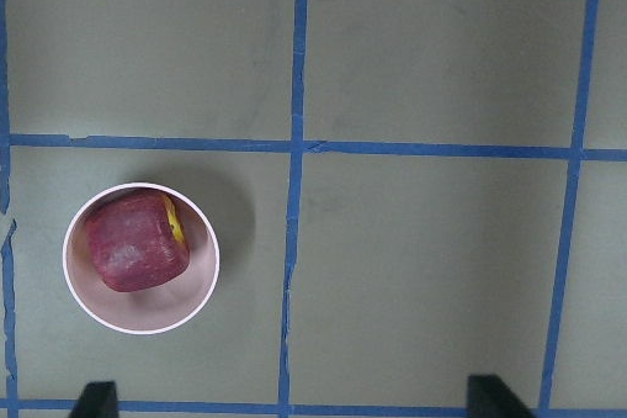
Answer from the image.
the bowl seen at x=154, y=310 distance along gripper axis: 30.3 cm.
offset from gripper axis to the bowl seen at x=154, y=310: 9.0 cm to the left and 7.7 cm down.
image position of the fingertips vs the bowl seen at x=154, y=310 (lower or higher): Lower.
